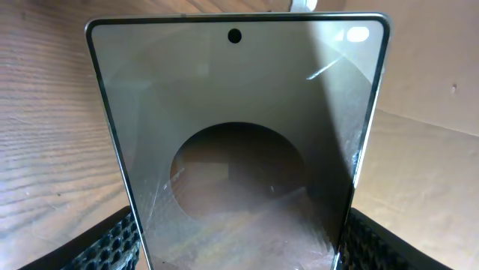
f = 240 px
1. How much space is there between your fingertips and the phone located at (238, 92)?
It measures 52 millimeters.
